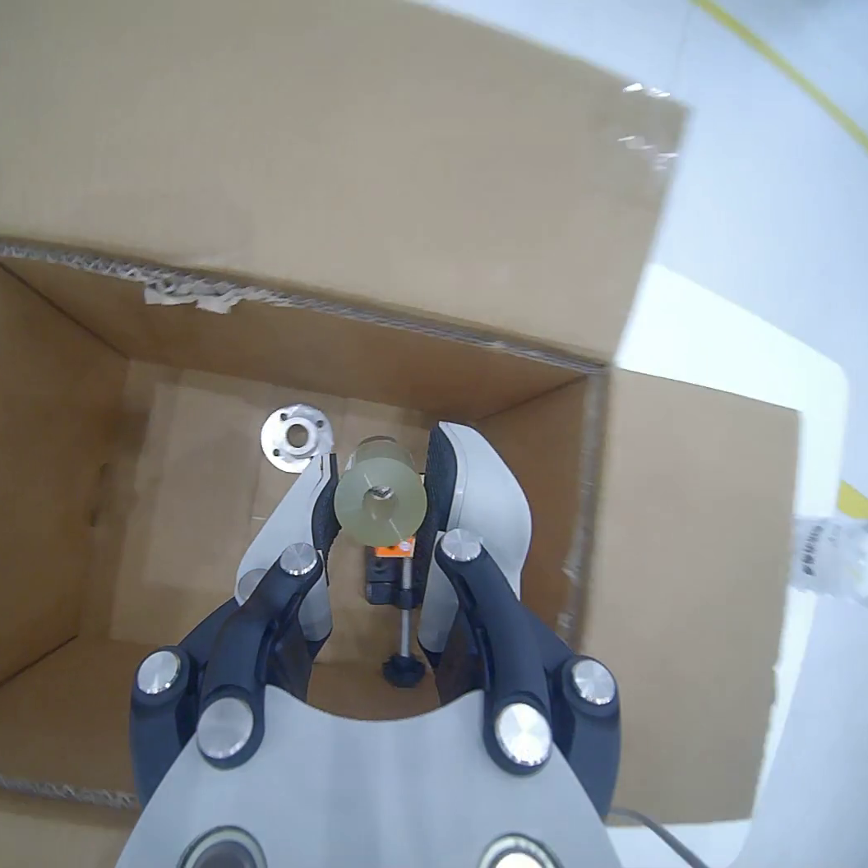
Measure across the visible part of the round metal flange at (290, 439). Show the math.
True size ≈ 5.7 cm
Opposite edges: (266, 456), (325, 416)
Size in the image = √((325 − 266)² + (456 − 416)²) = 71 px
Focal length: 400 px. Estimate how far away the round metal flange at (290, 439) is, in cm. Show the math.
Distance from the camera = focal length × true size / size in the image = 400 × 5.7 / 71 = 32.1 cm
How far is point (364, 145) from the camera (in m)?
0.169
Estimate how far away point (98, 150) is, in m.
0.164
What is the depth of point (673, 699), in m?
0.196
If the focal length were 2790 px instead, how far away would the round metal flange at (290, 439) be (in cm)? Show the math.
Distance from the camera = focal length × true size / size in the image = 2790 × 5.7 / 71 = 224.0 cm
